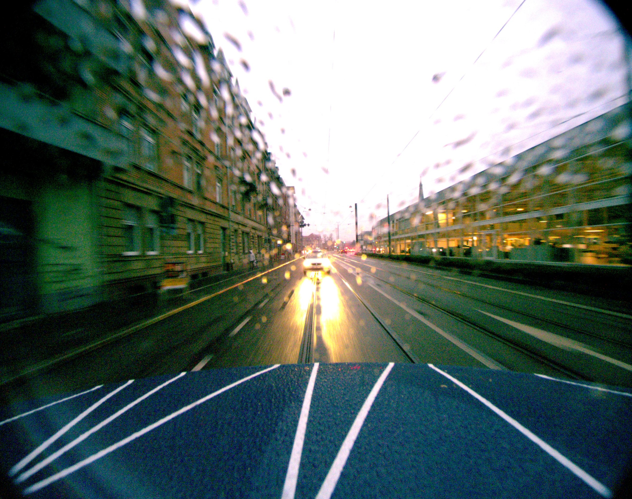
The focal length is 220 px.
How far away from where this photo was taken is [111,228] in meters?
7.44

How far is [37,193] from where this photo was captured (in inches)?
217

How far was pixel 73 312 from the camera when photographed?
624 centimetres

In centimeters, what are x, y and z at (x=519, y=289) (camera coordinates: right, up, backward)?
(734, -135, -806)

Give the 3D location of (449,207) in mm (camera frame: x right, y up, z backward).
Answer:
(15844, 5329, -26606)

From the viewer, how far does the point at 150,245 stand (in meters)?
9.84

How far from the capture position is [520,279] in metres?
8.96

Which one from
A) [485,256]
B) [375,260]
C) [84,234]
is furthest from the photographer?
[375,260]

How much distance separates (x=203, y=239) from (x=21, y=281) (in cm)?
847

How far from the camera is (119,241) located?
7.77 m

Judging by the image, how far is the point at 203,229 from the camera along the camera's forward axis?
13.6 meters

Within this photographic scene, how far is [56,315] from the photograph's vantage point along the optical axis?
5.83 m

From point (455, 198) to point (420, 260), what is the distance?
9514mm

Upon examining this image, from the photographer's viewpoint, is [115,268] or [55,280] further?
[115,268]

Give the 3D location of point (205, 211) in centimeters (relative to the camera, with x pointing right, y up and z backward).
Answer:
(-678, 246, -1350)

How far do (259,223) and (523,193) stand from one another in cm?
2759

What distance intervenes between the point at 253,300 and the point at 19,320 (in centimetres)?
546

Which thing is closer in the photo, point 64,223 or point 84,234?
point 64,223

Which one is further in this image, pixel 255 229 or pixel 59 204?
pixel 255 229

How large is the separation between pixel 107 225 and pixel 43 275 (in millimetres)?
2270

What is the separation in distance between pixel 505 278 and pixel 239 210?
18813 millimetres

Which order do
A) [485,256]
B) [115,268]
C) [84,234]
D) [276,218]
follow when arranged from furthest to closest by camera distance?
1. [276,218]
2. [485,256]
3. [115,268]
4. [84,234]

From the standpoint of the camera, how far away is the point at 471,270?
1186 cm
